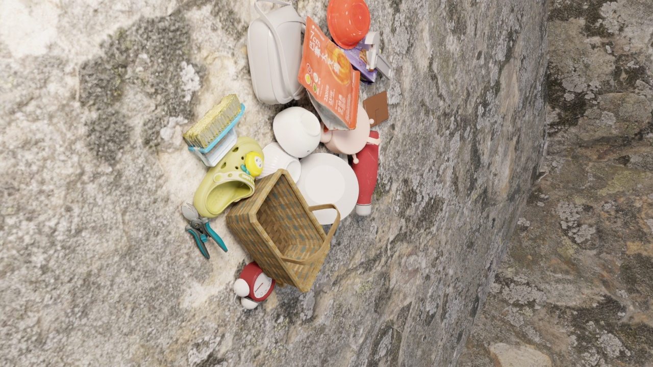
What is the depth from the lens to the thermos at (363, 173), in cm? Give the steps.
Edge pixels: (370, 130), (366, 216)
Real size parallel to the image plane ≈ 23.9 cm
Size in pixels = √((370 − 366)² + (216 − 130)²) = 86 px
Focal length ≈ 470 px
Distance from the camera = focal length × real size ÷ size in pixels = 470 × 23.9 ÷ 86 = 130.6 cm
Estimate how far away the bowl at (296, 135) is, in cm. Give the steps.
Edge pixels: (297, 106), (297, 158)
Real size parallel to the image plane ≈ 11.2 cm
Size in pixels = 158 − 106 = 52 px
Distance from the camera = focal length × real size ÷ size in pixels = 470 × 11.2 ÷ 52 = 101.2 cm
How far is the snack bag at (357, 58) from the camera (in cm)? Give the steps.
Edge pixels: (355, 46), (373, 82)
Real size parallel to the image plane ≈ 10.2 cm
Size in pixels = √((373 − 355)² + (82 − 46)²) = 40 px
Distance from the camera = focal length × real size ÷ size in pixels = 470 × 10.2 ÷ 40 = 119.8 cm
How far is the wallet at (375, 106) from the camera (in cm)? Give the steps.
Edge pixels: (373, 95), (385, 120)
Real size parallel to the image plane ≈ 8.0 cm
Size in pixels = √((385 − 373)² + (120 − 95)²) = 28 px
Distance from the camera = focal length × real size ÷ size in pixels = 470 × 8.0 ÷ 28 = 134.3 cm
